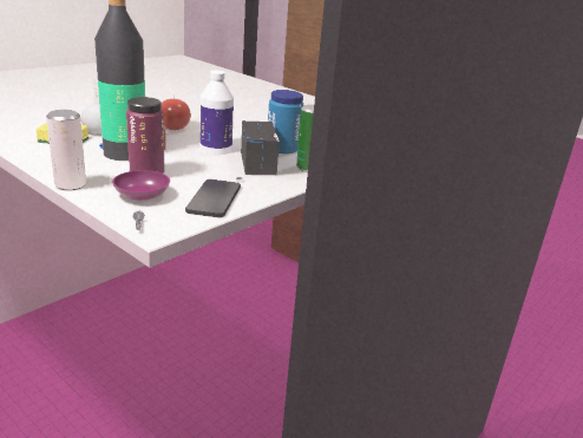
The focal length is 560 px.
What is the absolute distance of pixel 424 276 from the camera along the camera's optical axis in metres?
0.851

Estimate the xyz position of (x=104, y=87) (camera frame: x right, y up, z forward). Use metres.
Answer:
(-0.358, 0.252, 1.086)

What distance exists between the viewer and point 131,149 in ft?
3.446

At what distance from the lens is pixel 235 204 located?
1008 millimetres

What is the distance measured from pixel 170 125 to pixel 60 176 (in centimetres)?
37.5

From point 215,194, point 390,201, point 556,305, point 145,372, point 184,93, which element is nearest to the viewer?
point 390,201

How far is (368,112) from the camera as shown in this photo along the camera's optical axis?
0.568 meters

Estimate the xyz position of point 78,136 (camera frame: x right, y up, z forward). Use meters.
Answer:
(-0.365, 0.142, 0.975)

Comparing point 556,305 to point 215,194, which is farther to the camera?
point 556,305

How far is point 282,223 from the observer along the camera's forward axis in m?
2.488

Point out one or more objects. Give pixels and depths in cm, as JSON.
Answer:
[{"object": "bottle", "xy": [216, 116], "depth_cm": 118.2}, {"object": "jar", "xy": [286, 118], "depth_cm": 122.0}, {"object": "phone", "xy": [213, 198], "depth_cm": 100.3}]

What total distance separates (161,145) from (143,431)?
94.3cm

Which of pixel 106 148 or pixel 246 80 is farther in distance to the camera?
pixel 246 80

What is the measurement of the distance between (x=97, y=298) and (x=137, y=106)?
133.8 cm

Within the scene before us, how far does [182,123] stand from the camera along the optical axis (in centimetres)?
131.9

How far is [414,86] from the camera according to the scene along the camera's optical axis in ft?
2.031

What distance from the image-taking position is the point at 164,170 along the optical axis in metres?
1.100

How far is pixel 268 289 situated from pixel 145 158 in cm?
131.5
